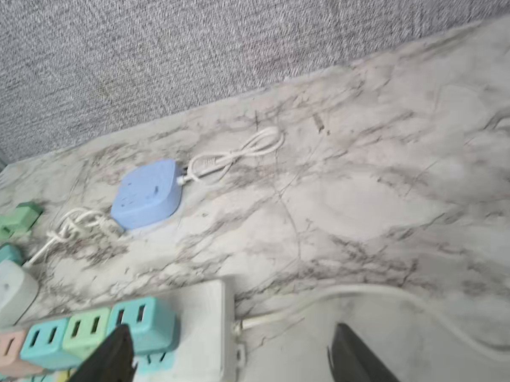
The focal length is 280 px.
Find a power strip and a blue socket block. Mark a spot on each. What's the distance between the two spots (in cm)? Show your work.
Power strip: at (196, 369), depth: about 22.4 cm
Blue socket block: at (148, 197), depth: about 39.8 cm
Gap in the image plane: about 14.8 cm
Depth gap = 39.8 - 22.4 = 17.4 cm
Distance = sqrt(gap in the image plane^2 + depth gap^2) = sqrt(14.8^2 + 17.4^2) = 22.8 cm
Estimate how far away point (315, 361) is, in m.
0.22
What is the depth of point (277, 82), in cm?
54.4
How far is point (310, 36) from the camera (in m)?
0.48
